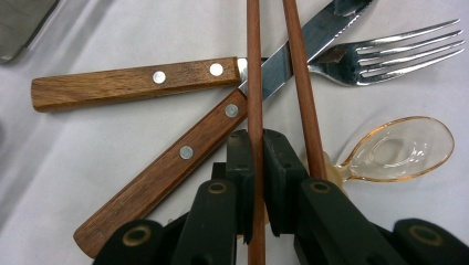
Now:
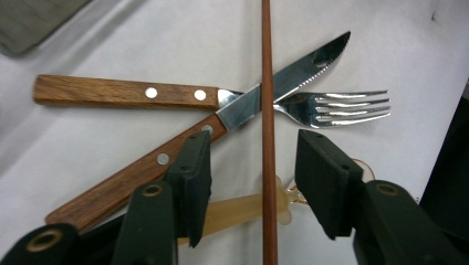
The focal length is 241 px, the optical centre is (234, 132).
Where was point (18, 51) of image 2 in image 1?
[8, 56]
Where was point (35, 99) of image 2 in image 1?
[36, 108]
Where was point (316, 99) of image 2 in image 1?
[359, 50]
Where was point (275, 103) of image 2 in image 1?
[309, 63]
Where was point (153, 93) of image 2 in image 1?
[161, 77]
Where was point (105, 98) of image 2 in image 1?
[109, 93]
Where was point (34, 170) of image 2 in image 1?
[54, 184]
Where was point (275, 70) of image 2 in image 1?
[303, 21]
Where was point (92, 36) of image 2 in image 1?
[83, 24]
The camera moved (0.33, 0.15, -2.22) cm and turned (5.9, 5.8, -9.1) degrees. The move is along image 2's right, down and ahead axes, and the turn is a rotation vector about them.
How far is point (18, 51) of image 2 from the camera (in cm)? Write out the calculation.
Match in image 1: (8, 56)
Lens distortion: small
Corrected for the turn = (8, 56) rotated by (-5.9, -5.8, 9.1) degrees = (-18, 37)
Disparity in x = -18 − 18 = -36 px
Pixels from centre = -18 − 234 = -252 px
Depth = (focal length × move right − pixels from centre × move ahead) ÷ disparity = (241 × 0.33 − (-252) × (-2.22)) ÷ (-36) = (79.53 − 559.44) ÷ (-36) = -479.91 ÷ (-36) = 13.3 cm
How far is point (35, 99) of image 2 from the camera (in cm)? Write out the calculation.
Match in image 1: (36, 108)
Lens distortion: small
Corrected for the turn = (36, 108) rotated by (-5.9, -5.8, 9.1) degrees = (-1, 96)
Disparity in x = -1 − 35 = -36 px
Pixels from centre = -1 − 234 = -235 px
Depth = (focal length × move right − pixels from centre × move ahead) ÷ disparity = (241 × 0.33 − (-235) × (-2.22)) ÷ (-36) = (79.53 − 521.7) ÷ (-36) = -442.17 ÷ (-36) = 12.3 cm
